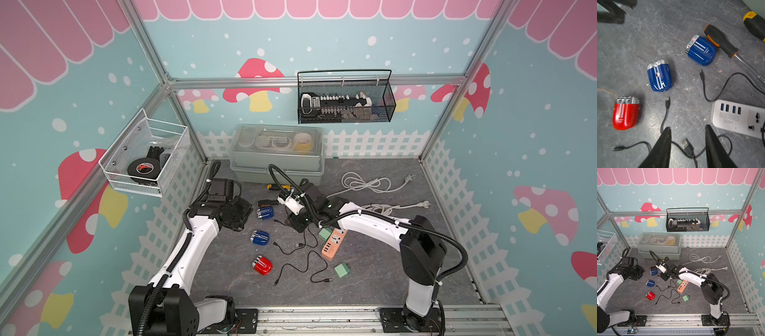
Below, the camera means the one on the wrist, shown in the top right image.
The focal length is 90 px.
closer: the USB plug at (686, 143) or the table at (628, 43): USB plug
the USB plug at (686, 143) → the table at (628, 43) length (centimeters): 31
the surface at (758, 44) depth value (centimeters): 22
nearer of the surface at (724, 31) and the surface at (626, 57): surface at (724, 31)
